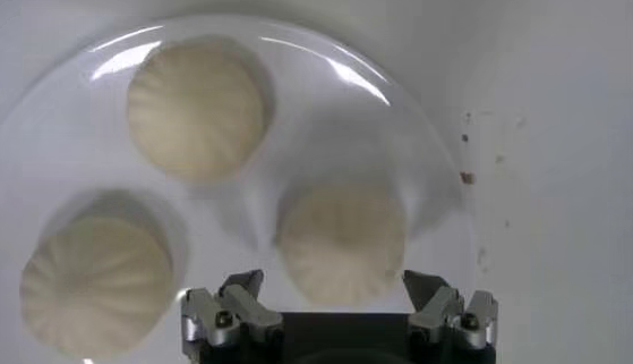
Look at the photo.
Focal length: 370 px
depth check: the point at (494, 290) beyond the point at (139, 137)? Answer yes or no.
Yes.
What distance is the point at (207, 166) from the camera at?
21.8 cm.
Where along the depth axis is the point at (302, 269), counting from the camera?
22.4 cm.
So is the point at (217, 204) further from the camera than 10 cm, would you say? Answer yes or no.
Yes.
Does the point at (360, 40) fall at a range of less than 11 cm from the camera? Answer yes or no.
No.
